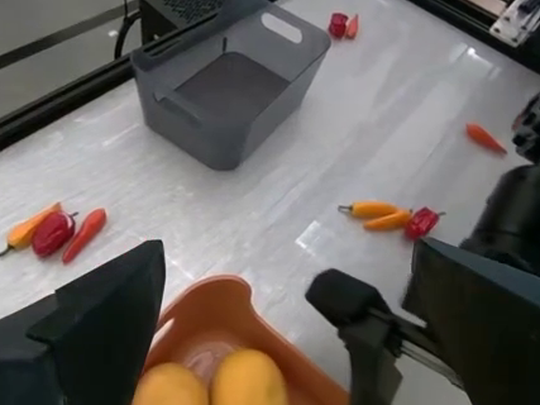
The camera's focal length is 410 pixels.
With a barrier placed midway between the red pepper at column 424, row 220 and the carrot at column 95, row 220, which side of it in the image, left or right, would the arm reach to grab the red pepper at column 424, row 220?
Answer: right
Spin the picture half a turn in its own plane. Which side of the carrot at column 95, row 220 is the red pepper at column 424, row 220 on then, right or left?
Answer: left
